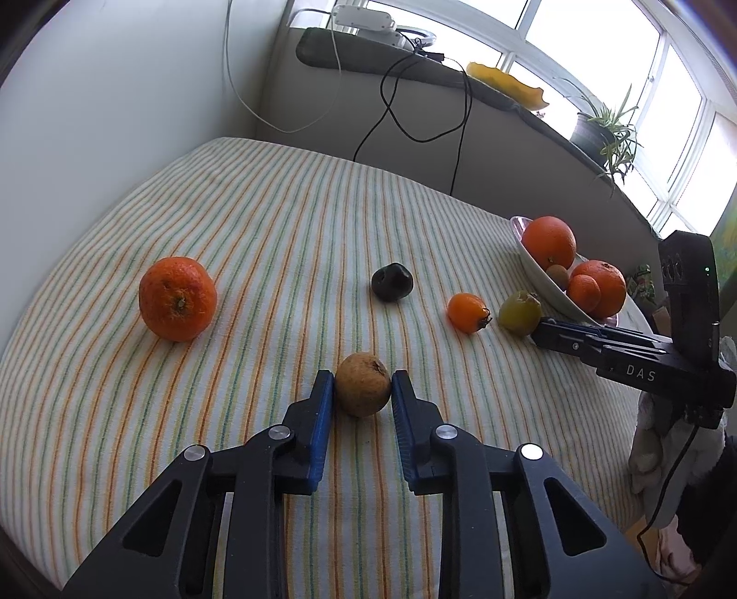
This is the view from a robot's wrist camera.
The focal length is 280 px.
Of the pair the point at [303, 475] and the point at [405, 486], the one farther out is the point at [405, 486].
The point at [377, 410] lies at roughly 0.114 m from the camera.
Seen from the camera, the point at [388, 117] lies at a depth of 0.443 m.
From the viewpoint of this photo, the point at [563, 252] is 0.231 m away.
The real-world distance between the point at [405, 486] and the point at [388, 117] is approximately 0.547 m.
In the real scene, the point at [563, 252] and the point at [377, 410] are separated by 0.248 m, point to point.
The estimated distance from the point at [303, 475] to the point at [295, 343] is 0.076 m.
